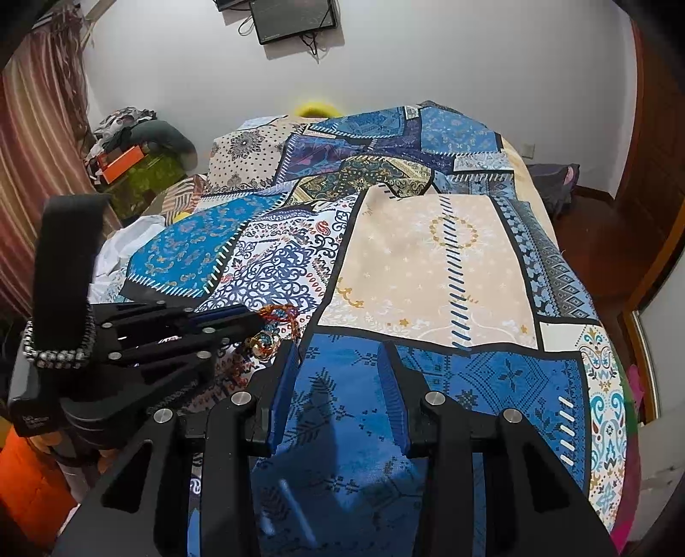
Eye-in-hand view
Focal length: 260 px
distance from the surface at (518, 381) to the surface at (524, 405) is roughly 17 mm
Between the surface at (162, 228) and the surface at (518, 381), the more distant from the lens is the surface at (162, 228).
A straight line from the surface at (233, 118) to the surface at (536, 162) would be 1884 mm long.
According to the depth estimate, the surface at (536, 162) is 1141 mm from the camera.
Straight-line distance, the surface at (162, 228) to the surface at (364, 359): 1010 mm.
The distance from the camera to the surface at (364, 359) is 156 mm.
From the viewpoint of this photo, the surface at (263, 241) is 318 mm away.
